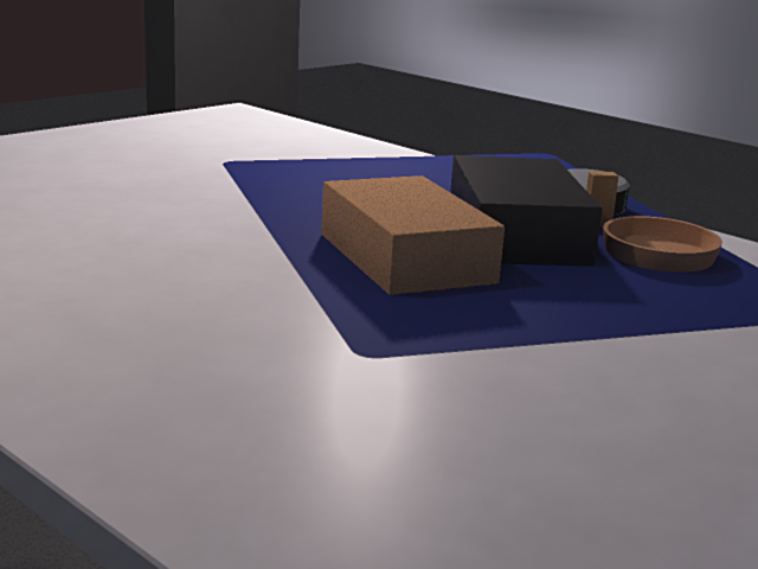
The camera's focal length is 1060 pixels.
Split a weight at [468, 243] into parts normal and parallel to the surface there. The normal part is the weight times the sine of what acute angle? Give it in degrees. 0
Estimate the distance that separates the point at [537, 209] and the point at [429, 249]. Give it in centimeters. 13.5
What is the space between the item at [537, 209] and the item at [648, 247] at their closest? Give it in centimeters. 2.0
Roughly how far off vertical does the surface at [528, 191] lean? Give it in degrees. 90
